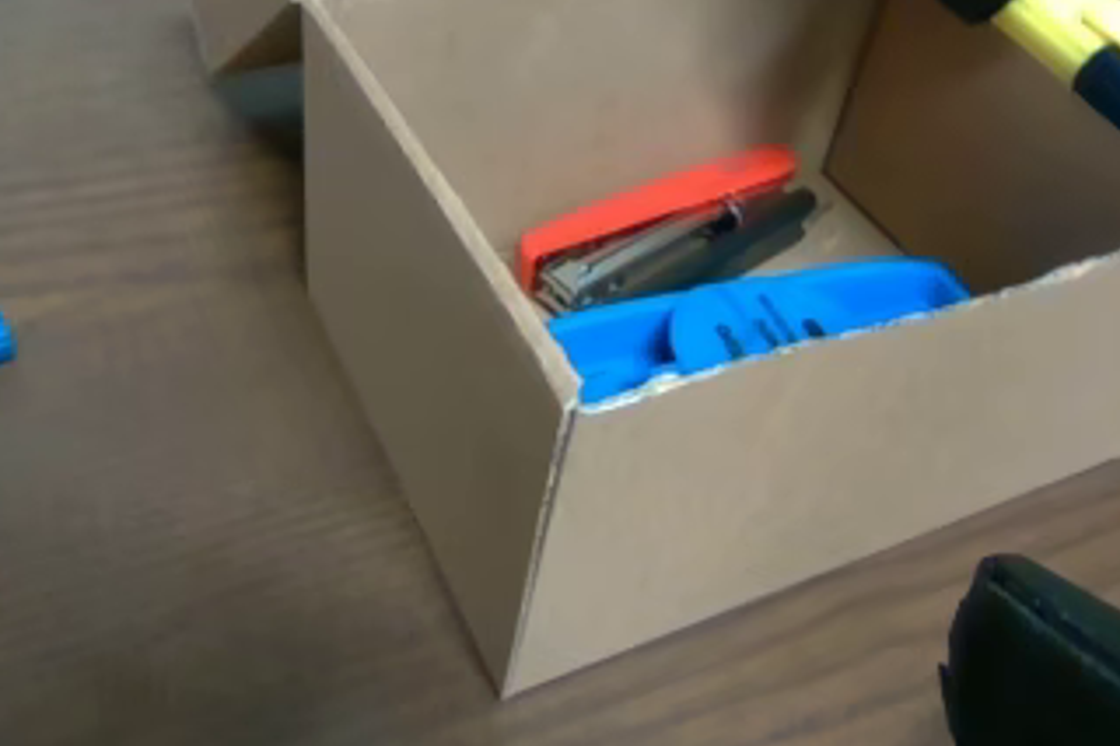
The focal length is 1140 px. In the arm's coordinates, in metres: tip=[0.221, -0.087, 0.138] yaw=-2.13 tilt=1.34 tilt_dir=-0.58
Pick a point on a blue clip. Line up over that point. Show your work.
Blue clip: at (677, 334)
Where the gripper would land: below the image
Error right in the image: about 0.073 m
Error up in the image: about 0.152 m
Image right, in the arm's axes = (cos(yaw), sin(yaw)) = (cos(-2.13), sin(-2.13)) = (-0.531, -0.848)
Image up, in the arm's axes = (-sin(yaw), cos(yaw)) = (0.848, -0.531)
Move = error right * image right + error up * image up = 0.073 * (-0.531, -0.848) + 0.152 * (0.848, -0.531) = (0.090, -0.143) m
New position = tip + move = (0.221, -0.087) + (0.090, -0.143) = (0.311, -0.230) m
Distance to move = sqrt(0.090^2 + (-0.143)^2) = 0.169 m
Lined up to begin with (within 0.02 m)? 0.169 >= 0.02, so no
